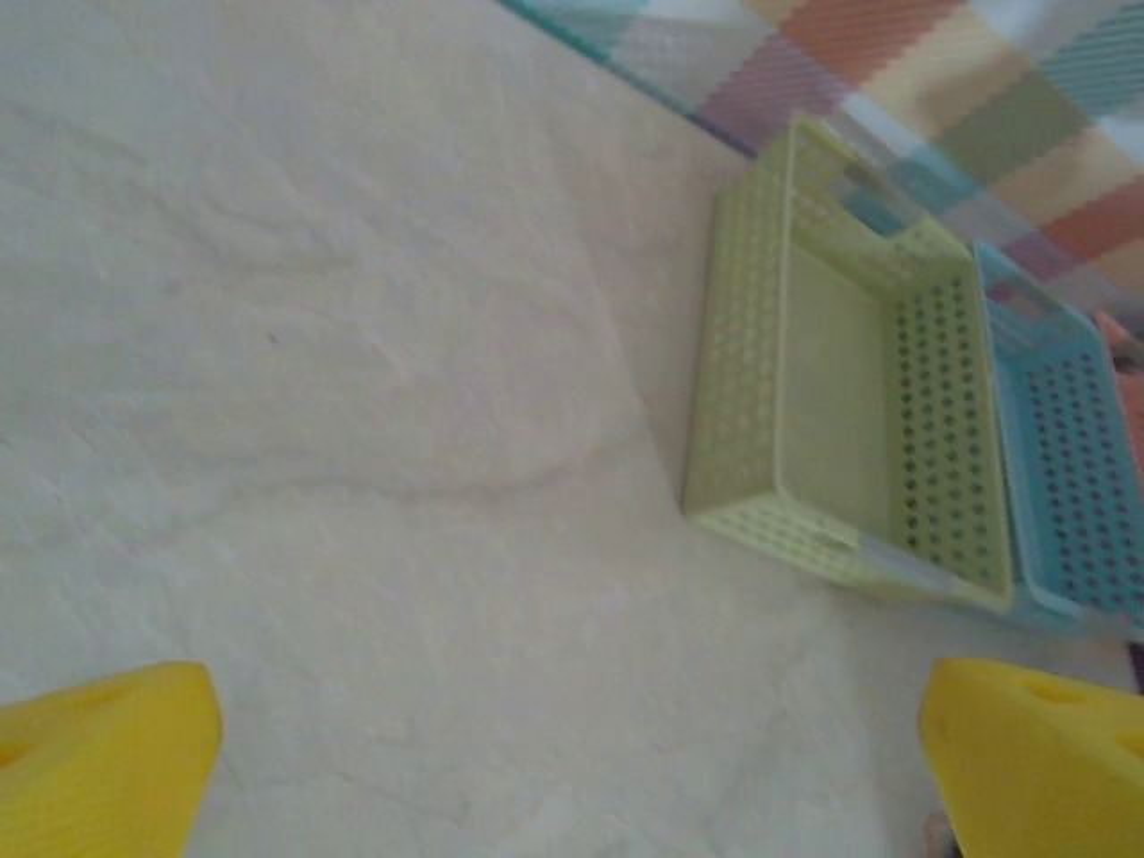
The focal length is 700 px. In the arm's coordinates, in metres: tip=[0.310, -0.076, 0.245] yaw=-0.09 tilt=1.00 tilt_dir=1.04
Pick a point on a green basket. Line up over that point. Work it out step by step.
Green basket: pixel (769, 358)
Going straight down, the gripper lands at: (240, 721)
Offset right in the picture ~ 0.229 m
Offset up in the picture ~ 0.186 m
Picture right, in the arm's axes = (cos(yaw), sin(yaw)) = (cos(-0.09), sin(-0.09)) = (0.996, -0.090)
Picture up, in the arm's axes = (-sin(yaw), cos(yaw)) = (0.090, 0.996)
Move = offset right * picture right + offset up * picture up = 0.229 * (0.996, -0.090) + 0.186 * (0.090, 0.996) = (0.245, 0.165) m
Target = tip + move = (0.310, -0.076) + (0.245, 0.165) = (0.555, 0.089) m
Distance to move = sqrt(0.245**2 + 0.165**2) = 0.295 m
Lined up before moving (within 0.02 m)? 0.295 >= 0.02, so no
